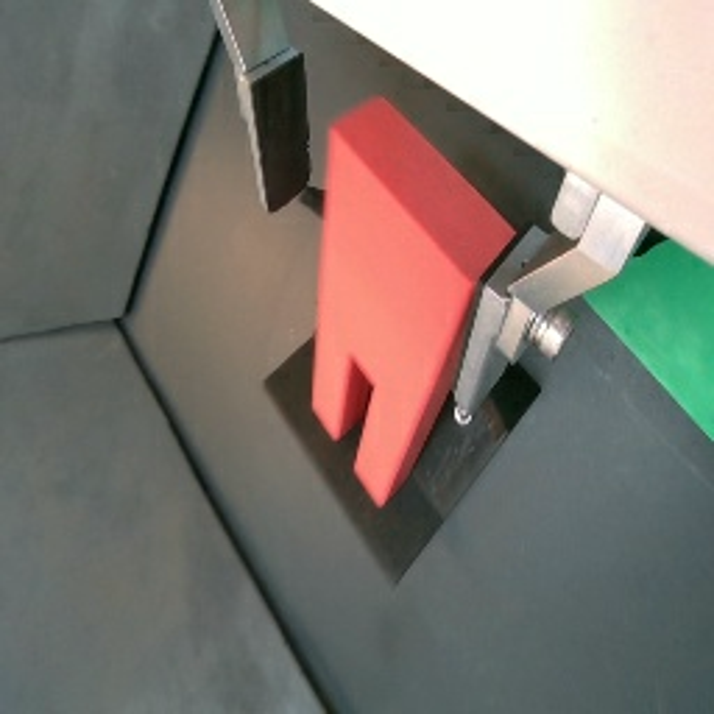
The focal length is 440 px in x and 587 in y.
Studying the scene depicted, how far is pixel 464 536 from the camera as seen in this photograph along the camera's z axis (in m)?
0.250

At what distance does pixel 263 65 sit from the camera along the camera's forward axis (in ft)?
0.446

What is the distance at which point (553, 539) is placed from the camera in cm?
22.4

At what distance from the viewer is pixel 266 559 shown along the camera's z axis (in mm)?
338

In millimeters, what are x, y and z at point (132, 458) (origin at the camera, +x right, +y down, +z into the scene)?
(-184, 65, 367)

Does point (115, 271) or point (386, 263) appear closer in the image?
point (386, 263)

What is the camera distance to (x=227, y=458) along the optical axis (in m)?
0.351

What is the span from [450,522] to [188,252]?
10.09 inches

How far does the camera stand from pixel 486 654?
0.816 feet

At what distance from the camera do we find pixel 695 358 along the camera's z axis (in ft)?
0.485

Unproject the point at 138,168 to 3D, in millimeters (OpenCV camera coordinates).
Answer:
(-170, -114, 347)

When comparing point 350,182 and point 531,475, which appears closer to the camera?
point 350,182

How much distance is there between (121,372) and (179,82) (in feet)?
0.650

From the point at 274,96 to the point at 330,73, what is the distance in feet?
0.493

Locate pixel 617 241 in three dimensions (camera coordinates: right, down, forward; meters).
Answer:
(0.050, -0.016, 0.080)

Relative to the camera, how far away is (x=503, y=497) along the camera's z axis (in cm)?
23.6

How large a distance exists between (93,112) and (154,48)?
0.063 metres

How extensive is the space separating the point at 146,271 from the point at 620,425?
0.370 metres

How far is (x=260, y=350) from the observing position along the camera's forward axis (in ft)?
1.057

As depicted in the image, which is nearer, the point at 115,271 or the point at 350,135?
the point at 350,135

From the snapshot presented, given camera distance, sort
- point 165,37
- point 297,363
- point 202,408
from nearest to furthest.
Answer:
point 297,363 → point 165,37 → point 202,408

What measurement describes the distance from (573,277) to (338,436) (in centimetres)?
18.1

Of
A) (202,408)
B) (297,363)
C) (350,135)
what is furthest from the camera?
(202,408)
